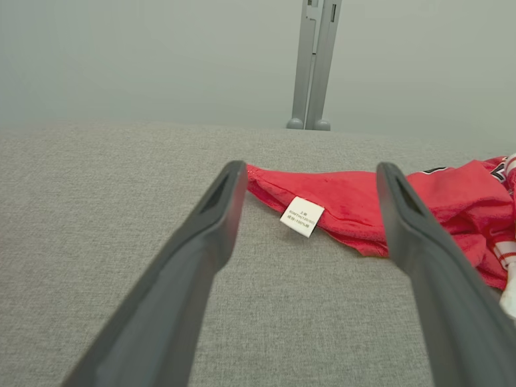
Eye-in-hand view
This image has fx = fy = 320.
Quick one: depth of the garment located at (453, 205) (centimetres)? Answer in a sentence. The distance between the lens and the garment located at (453, 205) is 23.9 cm.
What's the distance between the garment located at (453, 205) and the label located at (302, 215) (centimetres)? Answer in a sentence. Measured point to point, the garment located at (453, 205) and the label located at (302, 215) are 11.3 cm apart.
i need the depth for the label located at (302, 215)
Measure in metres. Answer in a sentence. From the lens, the label located at (302, 215) is about 0.250 m away.
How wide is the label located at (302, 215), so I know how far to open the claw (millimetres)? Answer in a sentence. The span of the label located at (302, 215) from edge to edge is 25 mm.
